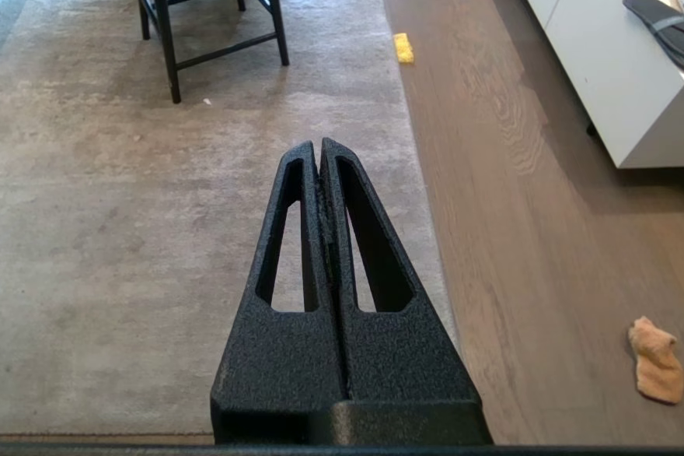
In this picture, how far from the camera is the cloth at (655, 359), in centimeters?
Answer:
106.1 cm.
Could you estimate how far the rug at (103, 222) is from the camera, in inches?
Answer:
54.2 in.
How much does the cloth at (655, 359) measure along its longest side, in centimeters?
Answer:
17.0 cm.
